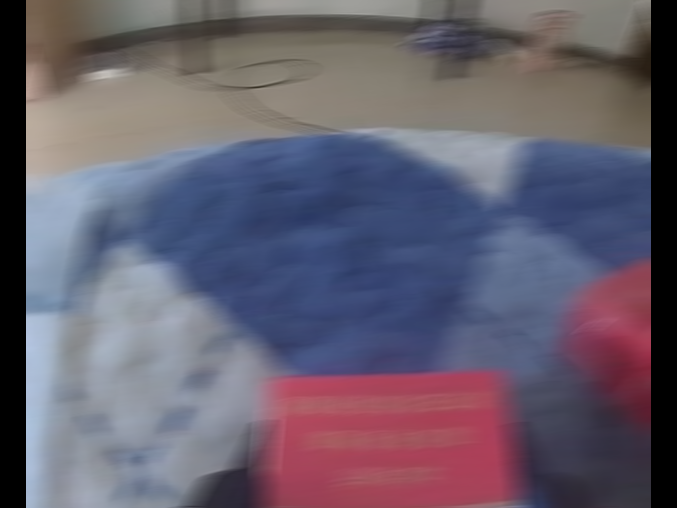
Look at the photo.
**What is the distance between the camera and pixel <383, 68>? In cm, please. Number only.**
137

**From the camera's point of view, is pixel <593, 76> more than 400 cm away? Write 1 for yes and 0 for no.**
0

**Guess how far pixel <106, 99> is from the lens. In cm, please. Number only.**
121

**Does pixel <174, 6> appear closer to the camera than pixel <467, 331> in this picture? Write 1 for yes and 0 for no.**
0

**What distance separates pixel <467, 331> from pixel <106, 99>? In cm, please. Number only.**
141

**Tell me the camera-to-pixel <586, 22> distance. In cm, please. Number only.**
159

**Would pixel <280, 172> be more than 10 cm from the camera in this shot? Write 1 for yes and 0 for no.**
1

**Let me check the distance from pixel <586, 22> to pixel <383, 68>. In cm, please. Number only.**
103

